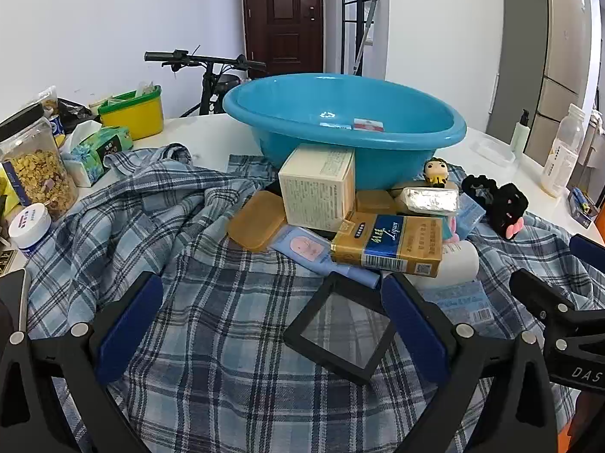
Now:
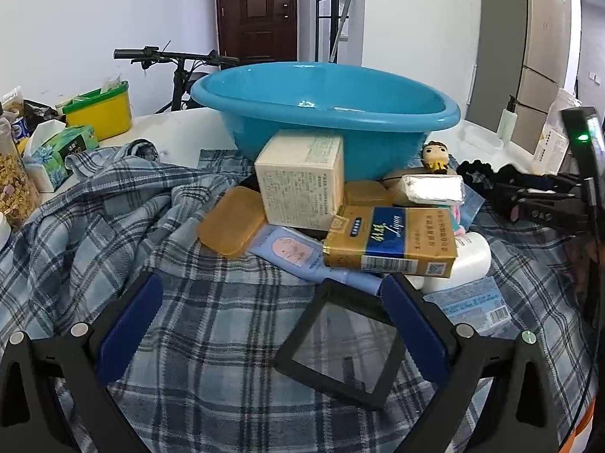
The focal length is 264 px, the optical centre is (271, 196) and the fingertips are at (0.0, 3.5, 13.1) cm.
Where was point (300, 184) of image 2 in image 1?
[315, 193]
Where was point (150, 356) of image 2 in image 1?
[181, 329]
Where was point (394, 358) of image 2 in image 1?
[385, 342]
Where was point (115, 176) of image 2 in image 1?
[154, 177]
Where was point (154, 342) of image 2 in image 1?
[185, 317]
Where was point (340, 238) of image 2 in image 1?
[346, 239]
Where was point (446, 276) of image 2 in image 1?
[432, 276]
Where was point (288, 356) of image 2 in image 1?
[296, 334]
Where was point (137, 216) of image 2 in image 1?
[174, 213]
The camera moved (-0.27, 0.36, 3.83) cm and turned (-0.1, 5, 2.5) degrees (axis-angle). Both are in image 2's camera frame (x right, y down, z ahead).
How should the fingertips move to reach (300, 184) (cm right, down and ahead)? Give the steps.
In image 1: (315, 193)
Lens distortion: small
With the camera's turn undone = (315, 193) rotated by (0.1, -5, -2.5) degrees = (291, 191)
Parallax in x = 291 - 300 = -9 px, too small to triangulate
Estimated depth ≈ 18.3 cm
Right of the camera = (x - centre x) · depth / focal length = (300 - 271) · 18.3 / 264 = 2.0 cm
Down from the camera = (y - centre y) · depth / focal length = (184 - 196) · 18.3 / 264 = -0.8 cm
From the fingertips = (right, down, depth) - fingertips = (2.0, -0.8, 18.3) - (0.0, 3.5, 13.1) = (2.0, -4.3, 5.2) cm
Between the fingers? no
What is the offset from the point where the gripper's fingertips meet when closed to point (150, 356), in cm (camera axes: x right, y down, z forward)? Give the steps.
In image 1: (181, 329)
Lens distortion: too large to triangulate
Estimated depth ≈ 13.1 cm
Right of the camera ≈ -7.6 cm
Down from the camera ≈ 10.1 cm
From the fingertips = (right, down, depth) - fingertips = (-7.6, 10.1, 13.1) - (0.0, 3.5, 13.1) = (-7.6, 6.6, 0.0) cm
Between the fingers? no
